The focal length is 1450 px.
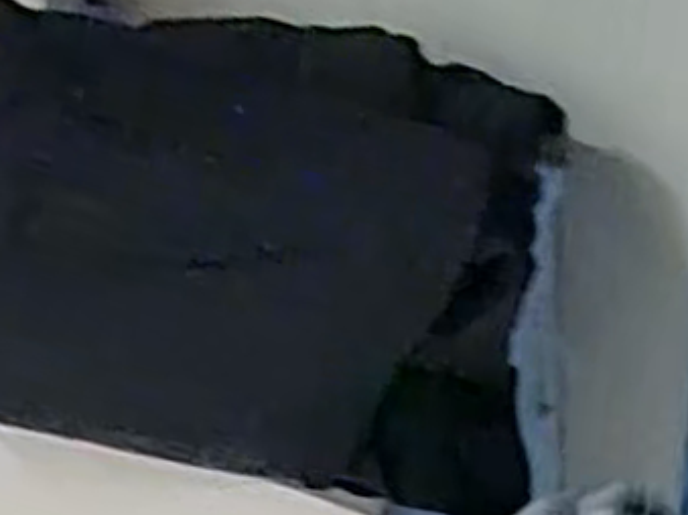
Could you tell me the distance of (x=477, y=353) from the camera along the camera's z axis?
731mm

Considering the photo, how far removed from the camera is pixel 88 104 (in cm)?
80.3

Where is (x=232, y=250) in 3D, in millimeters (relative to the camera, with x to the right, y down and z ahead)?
(-57, -4, 756)

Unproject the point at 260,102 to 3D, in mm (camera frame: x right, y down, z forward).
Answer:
(-44, -82, 779)

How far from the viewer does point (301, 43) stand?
783 mm

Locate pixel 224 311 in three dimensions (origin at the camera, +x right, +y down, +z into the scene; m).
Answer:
(-0.060, 0.027, 0.743)

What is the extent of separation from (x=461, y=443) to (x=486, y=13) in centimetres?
36.0

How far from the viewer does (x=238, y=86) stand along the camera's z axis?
2.576 ft

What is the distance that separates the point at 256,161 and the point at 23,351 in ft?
0.501

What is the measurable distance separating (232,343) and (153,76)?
0.537 ft

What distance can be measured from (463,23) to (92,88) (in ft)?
0.937

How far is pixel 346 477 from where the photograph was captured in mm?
688

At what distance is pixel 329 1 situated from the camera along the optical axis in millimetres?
971

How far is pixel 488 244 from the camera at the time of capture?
755 mm

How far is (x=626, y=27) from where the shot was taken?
96.4cm

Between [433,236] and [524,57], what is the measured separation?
0.947 feet

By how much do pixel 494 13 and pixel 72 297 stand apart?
370 millimetres

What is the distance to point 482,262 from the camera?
0.750 metres
